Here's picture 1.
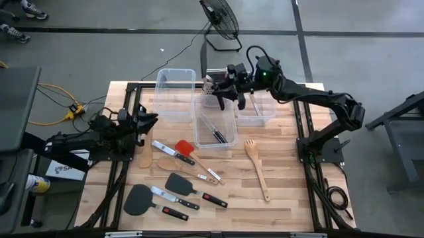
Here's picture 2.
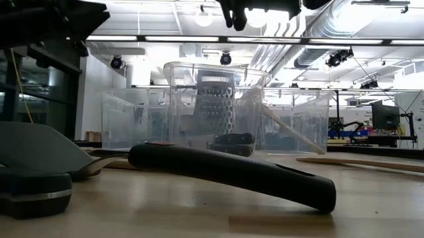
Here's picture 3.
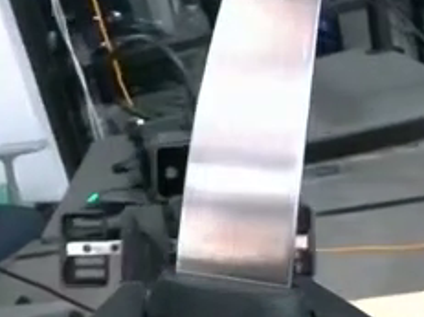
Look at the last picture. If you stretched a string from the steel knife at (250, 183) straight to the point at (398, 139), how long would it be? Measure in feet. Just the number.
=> 3.3
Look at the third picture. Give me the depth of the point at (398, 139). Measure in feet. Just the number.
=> 3.5
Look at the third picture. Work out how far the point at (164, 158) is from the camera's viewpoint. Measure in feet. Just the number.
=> 1.5
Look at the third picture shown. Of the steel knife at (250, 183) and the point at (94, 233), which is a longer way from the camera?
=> point at (94, 233)
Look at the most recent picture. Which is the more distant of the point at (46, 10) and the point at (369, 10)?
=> point at (46, 10)
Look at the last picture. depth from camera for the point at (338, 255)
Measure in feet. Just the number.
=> 8.8
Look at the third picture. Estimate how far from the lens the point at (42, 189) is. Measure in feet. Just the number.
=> 9.7
